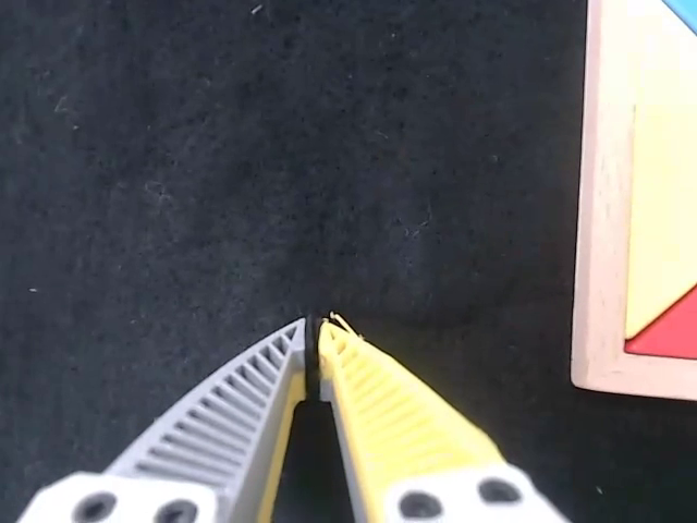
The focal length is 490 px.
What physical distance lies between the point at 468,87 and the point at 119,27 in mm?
102

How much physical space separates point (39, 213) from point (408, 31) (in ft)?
0.38

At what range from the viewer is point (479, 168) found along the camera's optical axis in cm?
13.6

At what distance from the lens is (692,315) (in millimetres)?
124

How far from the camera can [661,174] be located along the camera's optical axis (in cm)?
12.8

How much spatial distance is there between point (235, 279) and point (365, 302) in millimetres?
36

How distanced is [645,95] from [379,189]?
0.241ft

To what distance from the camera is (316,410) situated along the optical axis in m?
0.13

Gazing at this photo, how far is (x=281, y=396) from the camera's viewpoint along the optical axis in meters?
0.10

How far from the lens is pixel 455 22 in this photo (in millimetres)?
141

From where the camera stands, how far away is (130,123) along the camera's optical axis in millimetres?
140

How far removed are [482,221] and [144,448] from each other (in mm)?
97

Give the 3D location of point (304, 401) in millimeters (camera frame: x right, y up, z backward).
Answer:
(-8, -37, -126)

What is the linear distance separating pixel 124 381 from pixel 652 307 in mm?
137

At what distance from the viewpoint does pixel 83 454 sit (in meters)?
0.13

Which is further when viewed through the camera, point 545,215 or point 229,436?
point 545,215

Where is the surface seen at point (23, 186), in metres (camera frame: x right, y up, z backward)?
(-0.088, 0.019, -0.139)

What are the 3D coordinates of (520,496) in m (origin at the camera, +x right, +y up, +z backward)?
(0.026, -0.035, -0.071)

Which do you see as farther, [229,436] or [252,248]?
[252,248]

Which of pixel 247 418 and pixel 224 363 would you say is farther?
pixel 224 363

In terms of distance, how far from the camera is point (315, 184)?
0.14 m
